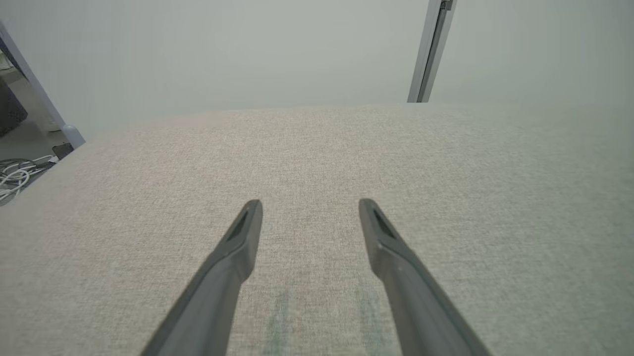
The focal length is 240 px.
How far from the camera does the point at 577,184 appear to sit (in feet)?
0.69

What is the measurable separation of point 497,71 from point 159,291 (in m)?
0.85

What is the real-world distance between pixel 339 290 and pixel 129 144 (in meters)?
0.32

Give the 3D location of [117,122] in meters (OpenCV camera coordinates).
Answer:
(-0.556, -0.184, 0.660)

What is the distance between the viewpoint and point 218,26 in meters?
0.53

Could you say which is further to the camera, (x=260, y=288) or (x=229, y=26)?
(x=229, y=26)

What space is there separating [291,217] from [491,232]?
0.15 m

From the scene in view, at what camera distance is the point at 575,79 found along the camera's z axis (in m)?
0.64

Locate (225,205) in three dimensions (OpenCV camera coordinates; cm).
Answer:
(-7.6, 1.4, 20.3)

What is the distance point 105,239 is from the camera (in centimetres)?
18.3

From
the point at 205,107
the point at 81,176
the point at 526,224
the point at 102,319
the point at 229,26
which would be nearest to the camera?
the point at 102,319

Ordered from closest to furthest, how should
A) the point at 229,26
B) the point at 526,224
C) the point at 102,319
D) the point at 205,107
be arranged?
the point at 102,319 < the point at 526,224 < the point at 229,26 < the point at 205,107

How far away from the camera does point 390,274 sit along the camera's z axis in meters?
0.07

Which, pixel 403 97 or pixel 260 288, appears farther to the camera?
pixel 403 97

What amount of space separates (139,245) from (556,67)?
38.42 inches

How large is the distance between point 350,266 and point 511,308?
3.79 inches

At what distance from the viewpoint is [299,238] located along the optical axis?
176 millimetres

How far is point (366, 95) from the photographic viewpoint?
65.5cm

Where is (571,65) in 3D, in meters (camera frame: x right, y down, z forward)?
(0.693, -0.337, 0.615)

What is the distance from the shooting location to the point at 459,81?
2.139 feet

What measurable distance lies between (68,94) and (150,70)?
9.80 inches

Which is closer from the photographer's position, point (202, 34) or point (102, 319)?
point (102, 319)

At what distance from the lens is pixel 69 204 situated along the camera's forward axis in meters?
0.22
